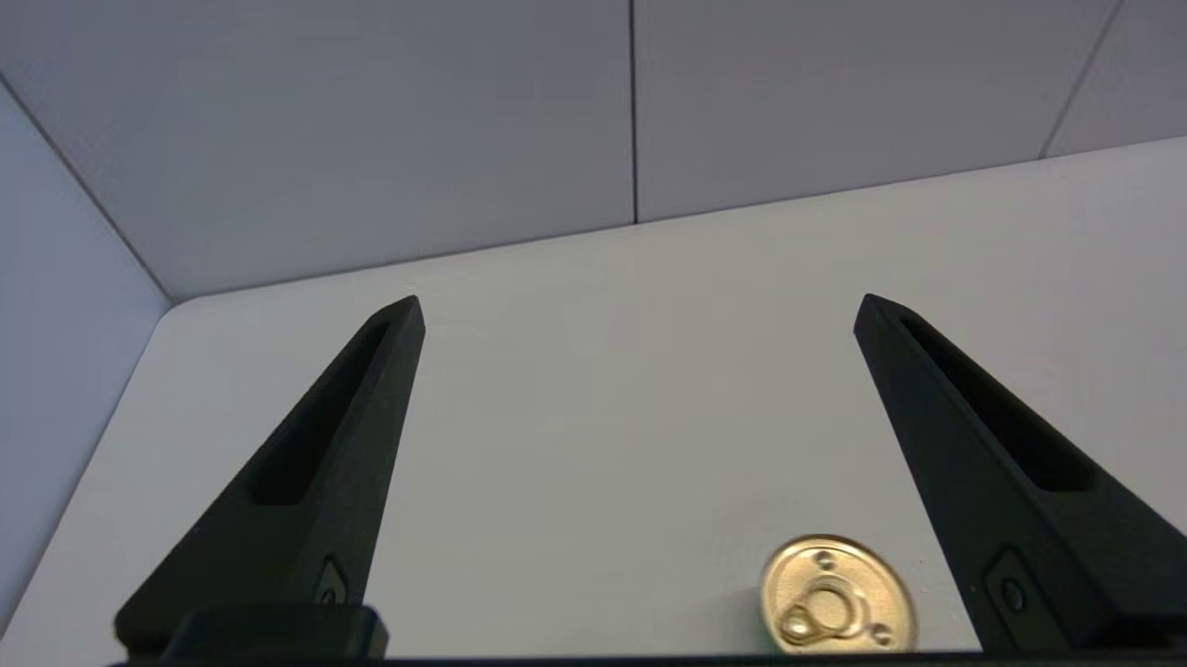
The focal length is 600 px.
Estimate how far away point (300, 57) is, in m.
0.40
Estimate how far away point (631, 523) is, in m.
0.34
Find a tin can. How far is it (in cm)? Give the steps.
Pixel: (838, 610)
Edge pixels: (760, 594), (907, 594)
Apparent size = 907 - 760 = 147 px
Actual size ≈ 6.5 cm
Distance = focal length × actual size / apparent size = 600 × 6.5 / 147 = 26.5 cm
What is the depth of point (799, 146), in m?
0.53
